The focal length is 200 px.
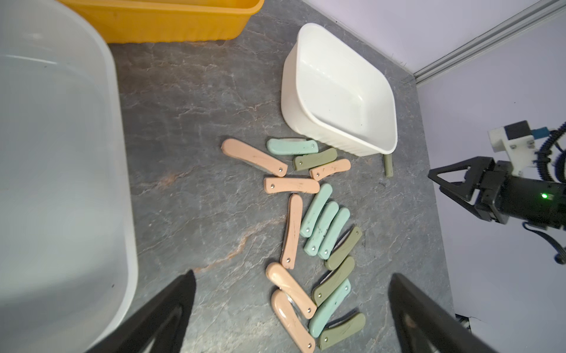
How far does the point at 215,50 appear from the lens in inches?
11.13

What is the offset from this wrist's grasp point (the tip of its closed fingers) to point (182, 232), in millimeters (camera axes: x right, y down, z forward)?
(-115, 11, 127)

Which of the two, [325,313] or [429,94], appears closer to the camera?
[325,313]

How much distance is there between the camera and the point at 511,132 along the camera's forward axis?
0.27 metres

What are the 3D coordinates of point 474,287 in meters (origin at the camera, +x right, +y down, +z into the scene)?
(0.505, 0.284, 0.529)

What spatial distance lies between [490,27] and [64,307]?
3.151 feet

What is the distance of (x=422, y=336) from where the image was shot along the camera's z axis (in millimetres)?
75

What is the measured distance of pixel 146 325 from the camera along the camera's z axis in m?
0.07

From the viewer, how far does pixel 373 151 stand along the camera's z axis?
352 mm

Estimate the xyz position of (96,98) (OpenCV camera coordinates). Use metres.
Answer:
(-0.191, -0.072, 0.201)

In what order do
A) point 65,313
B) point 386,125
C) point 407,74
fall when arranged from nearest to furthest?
point 65,313
point 386,125
point 407,74

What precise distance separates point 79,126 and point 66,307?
0.15 metres

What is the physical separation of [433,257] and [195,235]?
1.930 feet

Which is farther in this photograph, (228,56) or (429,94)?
(429,94)

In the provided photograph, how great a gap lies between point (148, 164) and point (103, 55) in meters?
0.10

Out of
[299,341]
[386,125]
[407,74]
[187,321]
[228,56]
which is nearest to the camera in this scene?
[187,321]

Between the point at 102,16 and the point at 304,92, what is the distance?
0.27 metres

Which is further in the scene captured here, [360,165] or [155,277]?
[360,165]

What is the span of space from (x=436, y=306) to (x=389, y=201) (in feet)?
1.38

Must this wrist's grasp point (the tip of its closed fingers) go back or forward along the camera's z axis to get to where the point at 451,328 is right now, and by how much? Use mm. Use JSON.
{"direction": "back", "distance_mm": 32}

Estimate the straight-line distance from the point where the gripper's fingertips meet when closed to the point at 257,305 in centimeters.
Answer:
19.3

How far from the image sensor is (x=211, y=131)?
0.26 meters

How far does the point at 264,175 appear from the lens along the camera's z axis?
0.949 ft

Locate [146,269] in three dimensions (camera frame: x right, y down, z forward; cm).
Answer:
(-13.9, 9.0, 20.0)

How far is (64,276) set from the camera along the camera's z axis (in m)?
0.17

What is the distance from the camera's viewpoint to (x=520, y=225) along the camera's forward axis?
47.6 cm

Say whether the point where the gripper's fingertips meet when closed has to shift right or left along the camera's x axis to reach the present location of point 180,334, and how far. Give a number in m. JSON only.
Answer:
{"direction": "left", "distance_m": 0.045}
